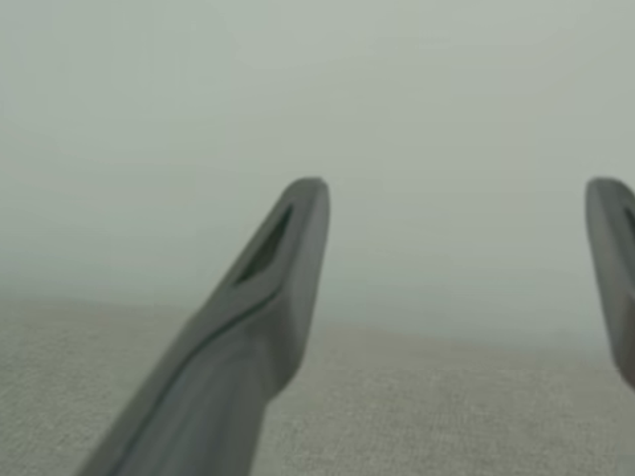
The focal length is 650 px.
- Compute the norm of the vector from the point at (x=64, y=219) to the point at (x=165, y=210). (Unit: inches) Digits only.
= 5.2
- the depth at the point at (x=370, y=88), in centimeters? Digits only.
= 59.3
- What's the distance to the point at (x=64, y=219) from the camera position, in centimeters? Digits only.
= 78.9
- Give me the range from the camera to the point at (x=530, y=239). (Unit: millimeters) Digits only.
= 594
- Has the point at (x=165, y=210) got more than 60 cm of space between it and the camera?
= yes
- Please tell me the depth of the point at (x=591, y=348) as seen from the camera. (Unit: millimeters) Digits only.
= 616
